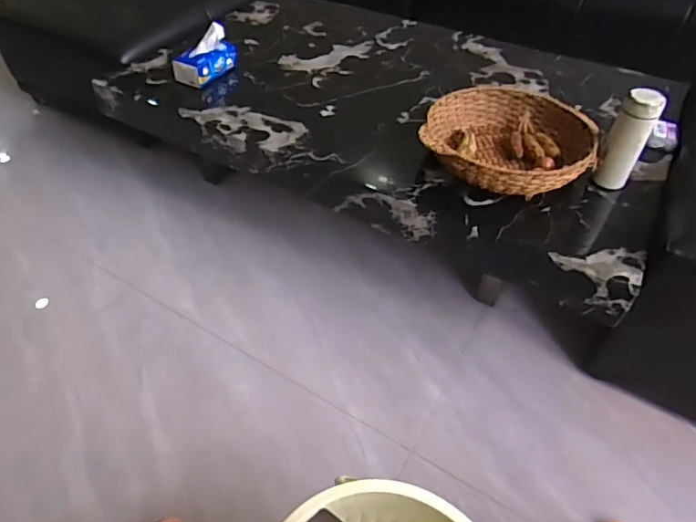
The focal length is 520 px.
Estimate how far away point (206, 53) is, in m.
1.387
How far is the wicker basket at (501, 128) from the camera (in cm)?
115.2
